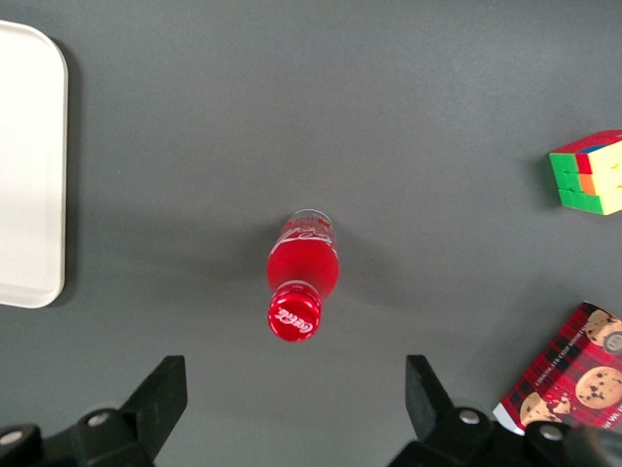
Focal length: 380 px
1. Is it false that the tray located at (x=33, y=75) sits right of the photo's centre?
yes
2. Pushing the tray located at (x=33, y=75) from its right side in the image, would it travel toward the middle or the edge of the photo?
the edge
